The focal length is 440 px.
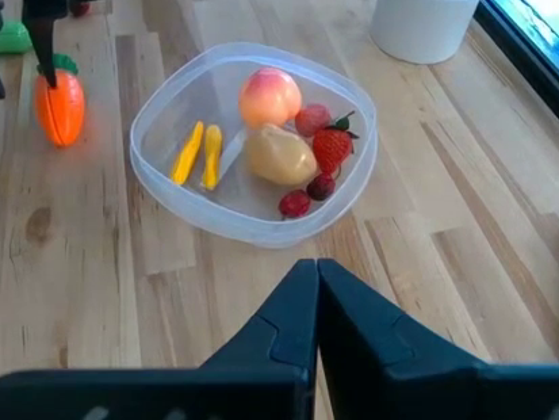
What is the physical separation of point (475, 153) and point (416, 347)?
0.39 metres

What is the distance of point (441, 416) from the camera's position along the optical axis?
0.04 m

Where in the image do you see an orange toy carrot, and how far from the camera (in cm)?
(61,107), 35.0 cm

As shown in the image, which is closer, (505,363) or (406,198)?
(505,363)

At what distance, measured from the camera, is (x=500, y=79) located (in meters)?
0.48

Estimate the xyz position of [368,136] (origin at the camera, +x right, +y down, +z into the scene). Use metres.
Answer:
(0.073, -0.061, 0.361)

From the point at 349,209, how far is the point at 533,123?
9.25 inches

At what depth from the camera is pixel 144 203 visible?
1.132ft

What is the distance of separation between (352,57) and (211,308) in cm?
31.9

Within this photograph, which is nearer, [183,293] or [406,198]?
[183,293]

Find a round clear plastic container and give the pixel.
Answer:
[164,175]

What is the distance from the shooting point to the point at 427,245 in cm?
34.9

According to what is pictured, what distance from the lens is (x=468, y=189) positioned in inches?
15.20

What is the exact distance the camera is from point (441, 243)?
13.82 inches

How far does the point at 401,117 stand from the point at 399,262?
0.16 metres

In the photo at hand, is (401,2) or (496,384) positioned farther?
(401,2)

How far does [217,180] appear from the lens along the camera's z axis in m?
0.36

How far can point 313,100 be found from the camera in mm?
412

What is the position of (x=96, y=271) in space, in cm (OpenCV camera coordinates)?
(-13.0, 4.4, 31.0)
